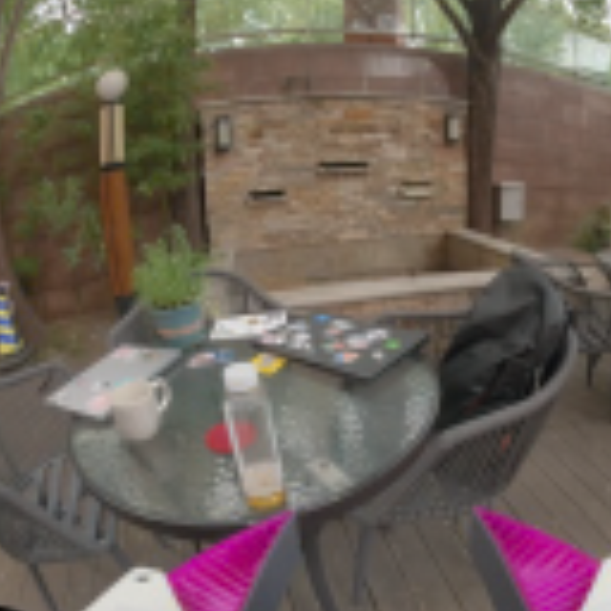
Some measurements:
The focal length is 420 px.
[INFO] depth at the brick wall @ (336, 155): 365 centimetres
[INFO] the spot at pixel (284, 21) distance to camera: 334 centimetres
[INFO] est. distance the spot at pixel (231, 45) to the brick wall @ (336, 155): 157 centimetres
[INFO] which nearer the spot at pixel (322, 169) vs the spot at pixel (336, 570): The spot at pixel (336, 570)
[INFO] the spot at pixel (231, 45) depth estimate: 337 centimetres
